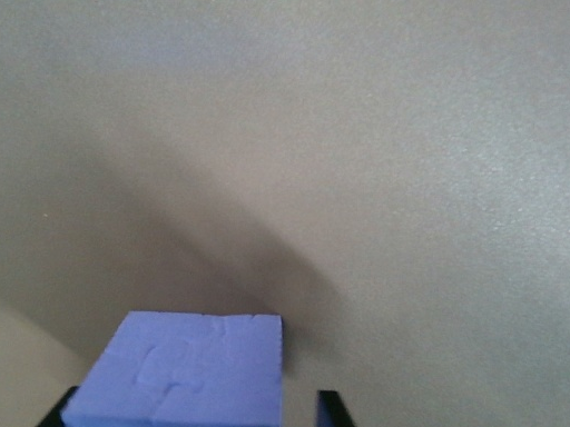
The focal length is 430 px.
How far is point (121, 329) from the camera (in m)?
0.160
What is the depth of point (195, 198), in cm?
15.4
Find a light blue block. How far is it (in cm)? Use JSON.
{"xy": [173, 417], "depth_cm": 11.7}
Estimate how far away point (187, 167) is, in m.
0.150
